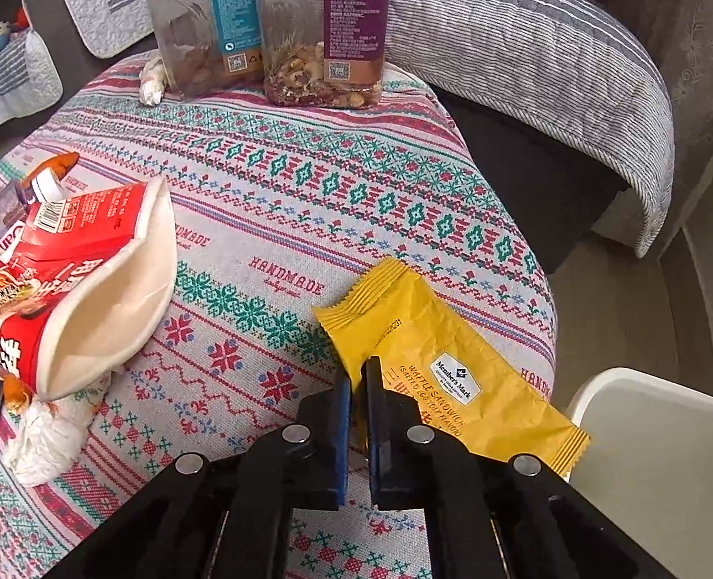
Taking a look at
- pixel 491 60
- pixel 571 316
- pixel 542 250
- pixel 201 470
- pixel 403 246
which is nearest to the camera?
pixel 201 470

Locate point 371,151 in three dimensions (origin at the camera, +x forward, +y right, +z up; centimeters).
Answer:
(20.4, 0.9, 8.7)

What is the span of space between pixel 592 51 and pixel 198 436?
37.9 centimetres

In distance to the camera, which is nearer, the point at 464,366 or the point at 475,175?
the point at 464,366

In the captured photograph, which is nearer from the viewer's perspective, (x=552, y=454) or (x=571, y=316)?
(x=552, y=454)

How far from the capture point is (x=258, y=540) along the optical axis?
0.156 ft

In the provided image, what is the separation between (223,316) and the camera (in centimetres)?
15.4

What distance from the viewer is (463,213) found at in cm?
18.8

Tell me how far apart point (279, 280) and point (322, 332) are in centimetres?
3.4

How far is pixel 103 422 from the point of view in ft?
0.407

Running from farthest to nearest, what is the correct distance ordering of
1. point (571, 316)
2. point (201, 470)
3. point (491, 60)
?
1. point (571, 316)
2. point (491, 60)
3. point (201, 470)

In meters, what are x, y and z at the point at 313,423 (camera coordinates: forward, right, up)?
(0.088, -0.012, -0.037)

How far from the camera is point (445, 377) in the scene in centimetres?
13.0

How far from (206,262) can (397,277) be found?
10.0 centimetres

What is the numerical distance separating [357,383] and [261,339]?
56 mm

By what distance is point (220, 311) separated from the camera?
0.511 feet

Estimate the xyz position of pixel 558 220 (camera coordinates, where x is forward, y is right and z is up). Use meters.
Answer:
(0.354, 0.244, 0.082)

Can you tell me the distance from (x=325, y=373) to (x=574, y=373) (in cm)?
43.8

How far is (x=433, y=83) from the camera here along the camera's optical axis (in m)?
0.280

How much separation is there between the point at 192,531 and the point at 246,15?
12.05 inches

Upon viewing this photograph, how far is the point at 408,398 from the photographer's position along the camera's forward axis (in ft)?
0.317

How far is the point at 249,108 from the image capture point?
0.770 feet
